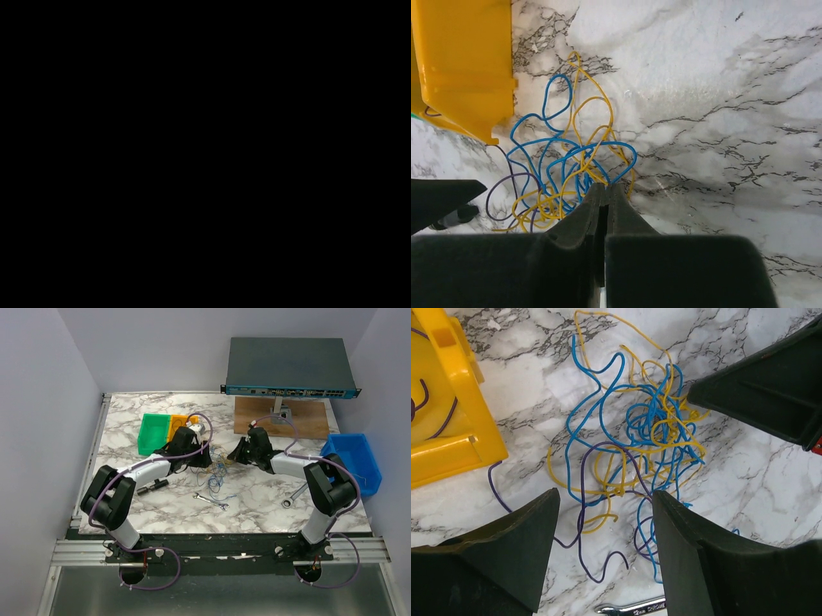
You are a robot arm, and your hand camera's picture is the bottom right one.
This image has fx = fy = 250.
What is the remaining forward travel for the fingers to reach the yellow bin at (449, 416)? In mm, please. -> 49 mm
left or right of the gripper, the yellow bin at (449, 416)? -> left
